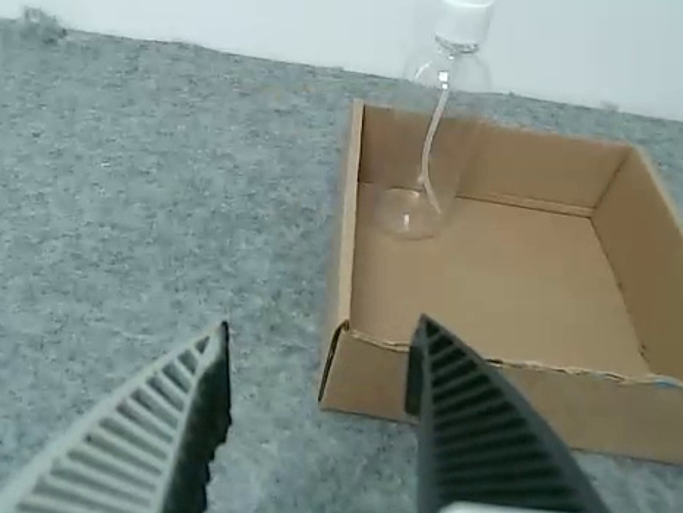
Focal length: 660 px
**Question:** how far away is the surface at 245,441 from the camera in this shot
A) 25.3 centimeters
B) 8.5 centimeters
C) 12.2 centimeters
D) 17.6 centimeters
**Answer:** A)

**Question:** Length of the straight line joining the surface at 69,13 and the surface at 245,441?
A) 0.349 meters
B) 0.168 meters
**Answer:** A)

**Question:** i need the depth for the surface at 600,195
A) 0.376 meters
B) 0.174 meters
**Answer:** A)

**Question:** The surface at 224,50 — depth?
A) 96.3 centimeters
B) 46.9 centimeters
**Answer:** B)

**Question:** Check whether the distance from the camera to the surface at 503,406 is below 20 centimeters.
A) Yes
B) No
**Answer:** A)

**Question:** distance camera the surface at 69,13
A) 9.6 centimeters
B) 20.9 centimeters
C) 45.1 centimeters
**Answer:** C)

